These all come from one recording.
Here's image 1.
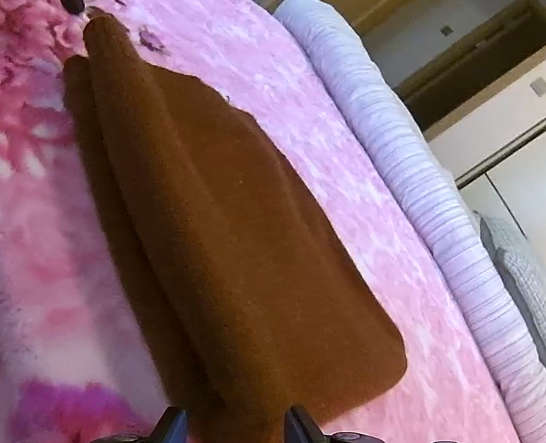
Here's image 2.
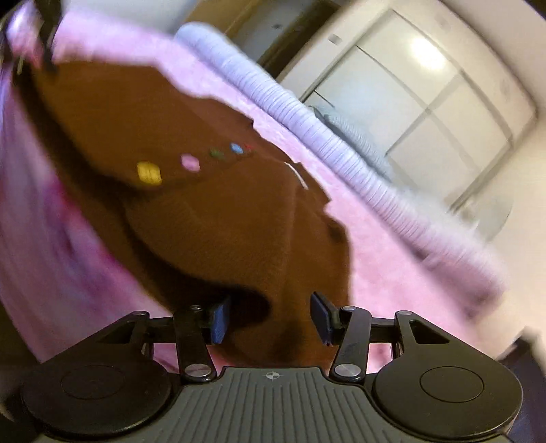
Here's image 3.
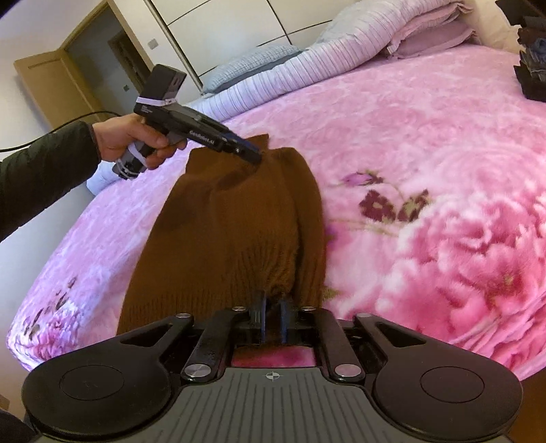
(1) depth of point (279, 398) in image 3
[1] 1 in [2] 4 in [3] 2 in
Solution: 3
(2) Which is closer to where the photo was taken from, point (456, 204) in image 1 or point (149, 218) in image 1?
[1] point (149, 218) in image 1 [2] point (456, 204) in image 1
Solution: 1
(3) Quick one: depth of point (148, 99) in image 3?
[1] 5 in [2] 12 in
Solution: 2
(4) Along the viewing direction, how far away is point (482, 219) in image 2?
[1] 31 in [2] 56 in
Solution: 2
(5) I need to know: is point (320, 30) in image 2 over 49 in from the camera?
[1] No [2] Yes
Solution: 2
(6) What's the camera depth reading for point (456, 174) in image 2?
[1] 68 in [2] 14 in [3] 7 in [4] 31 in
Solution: 1
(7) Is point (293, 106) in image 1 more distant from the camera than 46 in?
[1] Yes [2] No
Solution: 2
